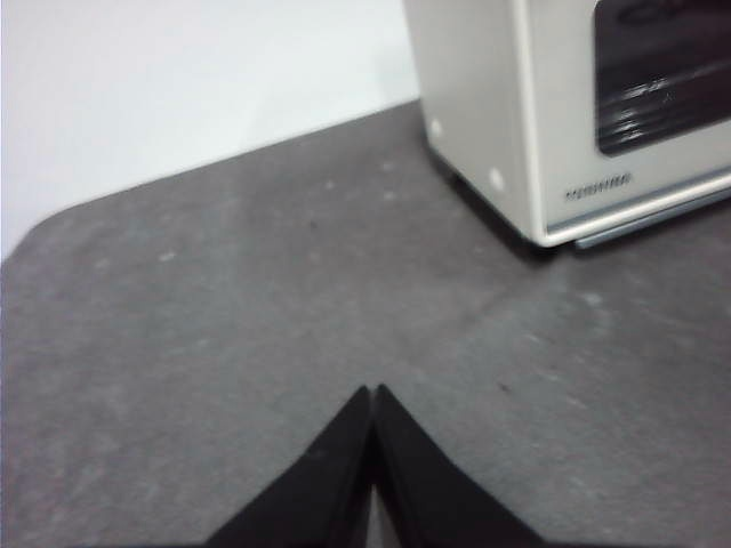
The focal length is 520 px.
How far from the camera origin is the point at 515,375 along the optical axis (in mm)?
273

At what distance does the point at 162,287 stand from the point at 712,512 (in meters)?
0.406

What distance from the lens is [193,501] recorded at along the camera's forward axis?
0.257 metres

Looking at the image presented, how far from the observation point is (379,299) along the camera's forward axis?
1.173ft

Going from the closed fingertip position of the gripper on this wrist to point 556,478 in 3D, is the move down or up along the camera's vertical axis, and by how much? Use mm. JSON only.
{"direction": "down", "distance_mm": 57}

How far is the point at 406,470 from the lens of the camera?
81mm

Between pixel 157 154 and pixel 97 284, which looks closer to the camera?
pixel 97 284

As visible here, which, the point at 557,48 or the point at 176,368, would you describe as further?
the point at 176,368

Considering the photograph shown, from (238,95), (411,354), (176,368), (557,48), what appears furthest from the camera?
(238,95)

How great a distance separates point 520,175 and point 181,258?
12.85 inches

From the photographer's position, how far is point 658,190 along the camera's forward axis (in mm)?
313

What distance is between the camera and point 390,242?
0.418 metres

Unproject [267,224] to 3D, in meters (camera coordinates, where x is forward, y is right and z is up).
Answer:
(0.500, -0.103, 0.049)

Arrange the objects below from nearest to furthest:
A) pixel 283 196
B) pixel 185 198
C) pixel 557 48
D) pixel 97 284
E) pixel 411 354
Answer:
pixel 557 48 < pixel 411 354 < pixel 97 284 < pixel 283 196 < pixel 185 198

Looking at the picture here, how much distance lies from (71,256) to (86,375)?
9.31 inches

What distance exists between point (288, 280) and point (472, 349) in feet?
0.558

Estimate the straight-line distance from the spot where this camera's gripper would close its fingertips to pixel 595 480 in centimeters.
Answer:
14.3

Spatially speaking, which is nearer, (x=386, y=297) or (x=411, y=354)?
(x=411, y=354)

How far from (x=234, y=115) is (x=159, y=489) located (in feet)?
1.692

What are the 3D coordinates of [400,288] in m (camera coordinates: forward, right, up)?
(0.362, 0.018, -0.010)

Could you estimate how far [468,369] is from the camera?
0.284 meters

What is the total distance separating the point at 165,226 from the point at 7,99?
0.255 meters

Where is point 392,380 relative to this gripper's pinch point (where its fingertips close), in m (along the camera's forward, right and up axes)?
(0.168, 0.009, -0.030)

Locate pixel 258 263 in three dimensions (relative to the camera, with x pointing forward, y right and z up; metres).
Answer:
(0.441, -0.098, 0.010)

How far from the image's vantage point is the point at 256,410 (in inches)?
11.72

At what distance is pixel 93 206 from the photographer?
2.211 feet

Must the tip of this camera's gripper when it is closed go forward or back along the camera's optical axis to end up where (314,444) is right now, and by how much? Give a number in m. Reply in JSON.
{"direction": "back", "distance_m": 0.030}
